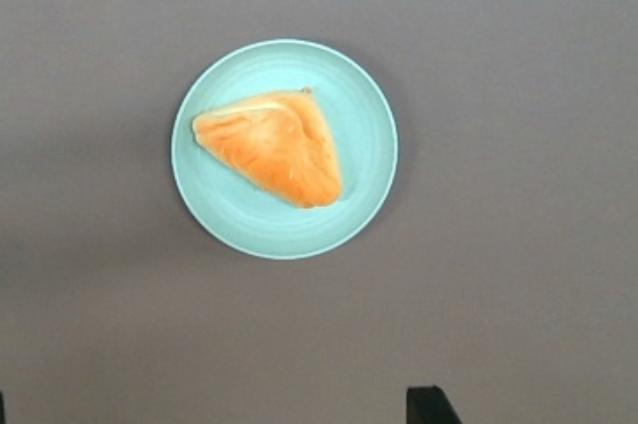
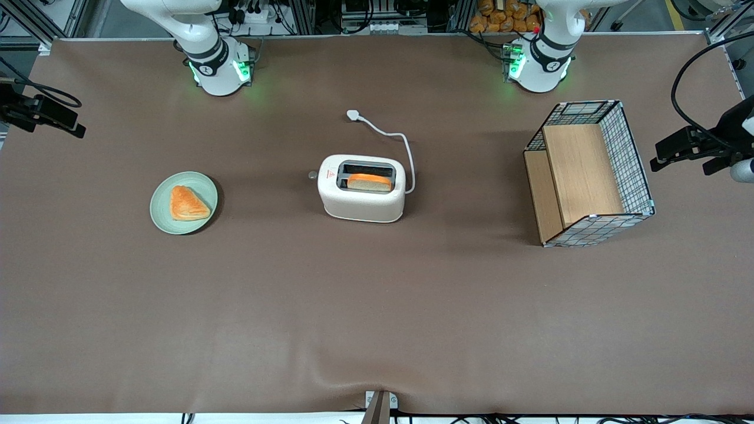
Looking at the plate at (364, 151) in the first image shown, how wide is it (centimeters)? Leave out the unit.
20.1
